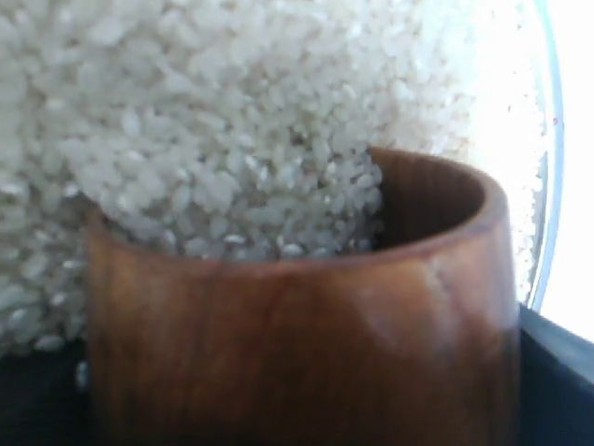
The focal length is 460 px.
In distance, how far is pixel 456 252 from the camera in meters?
0.065

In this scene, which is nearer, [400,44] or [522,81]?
[400,44]

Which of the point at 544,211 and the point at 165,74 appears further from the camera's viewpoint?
the point at 544,211

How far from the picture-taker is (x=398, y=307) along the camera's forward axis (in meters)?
0.062

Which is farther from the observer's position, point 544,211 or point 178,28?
point 544,211

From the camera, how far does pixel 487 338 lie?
0.071 meters

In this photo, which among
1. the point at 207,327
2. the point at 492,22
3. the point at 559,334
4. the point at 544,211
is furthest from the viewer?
the point at 544,211

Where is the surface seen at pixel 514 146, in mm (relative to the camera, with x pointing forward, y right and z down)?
(135, 63, -22)

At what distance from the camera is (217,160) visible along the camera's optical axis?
82 mm

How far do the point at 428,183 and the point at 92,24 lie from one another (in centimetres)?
7.0

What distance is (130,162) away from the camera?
74mm

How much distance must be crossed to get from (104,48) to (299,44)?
0.034m

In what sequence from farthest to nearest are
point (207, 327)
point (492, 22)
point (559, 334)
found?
1. point (492, 22)
2. point (559, 334)
3. point (207, 327)

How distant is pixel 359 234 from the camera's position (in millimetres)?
106

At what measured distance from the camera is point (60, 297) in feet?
0.248

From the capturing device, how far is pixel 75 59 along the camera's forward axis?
0.215ft

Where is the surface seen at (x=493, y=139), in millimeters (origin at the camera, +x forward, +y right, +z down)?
(127, 54, -23)

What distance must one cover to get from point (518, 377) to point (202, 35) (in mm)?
78

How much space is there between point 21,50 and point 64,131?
0.012 metres

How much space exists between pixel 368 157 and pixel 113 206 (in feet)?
0.178

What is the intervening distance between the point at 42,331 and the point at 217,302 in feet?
0.119

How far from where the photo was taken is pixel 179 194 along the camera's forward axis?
79 millimetres

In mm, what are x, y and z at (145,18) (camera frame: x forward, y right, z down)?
(68, -23, -31)
